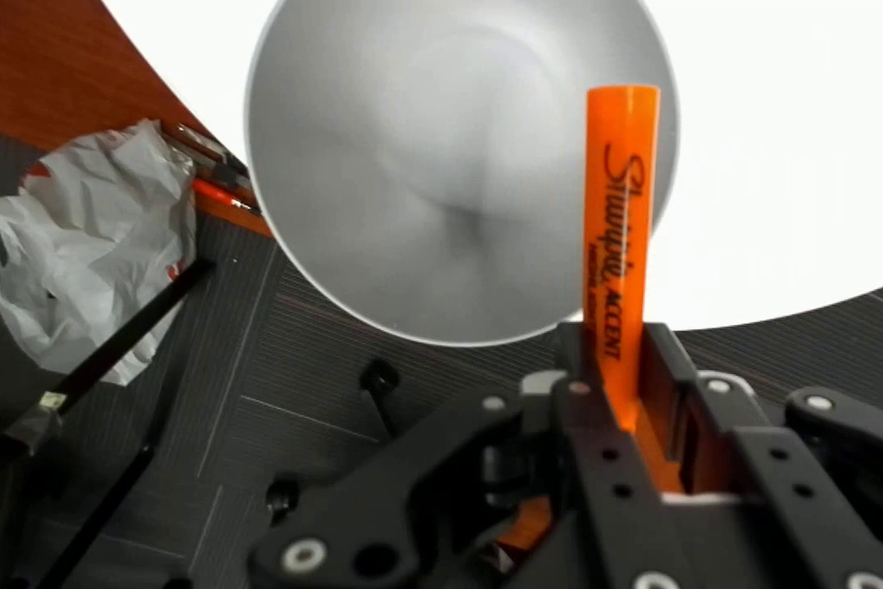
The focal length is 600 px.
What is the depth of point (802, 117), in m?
0.299
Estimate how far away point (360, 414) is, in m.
1.338
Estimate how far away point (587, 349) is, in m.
0.149
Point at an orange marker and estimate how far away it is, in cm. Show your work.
Pixel: (623, 105)
Edge pixels: (584, 257), (646, 259)
Size in the image = sqrt((646 - 584)^2 + (259 - 257)^2) = 62 px
Real size ≈ 1.5 cm
Distance from the camera = focal length * real size / size in the image = 600 * 1.5 / 62 = 14.5 cm
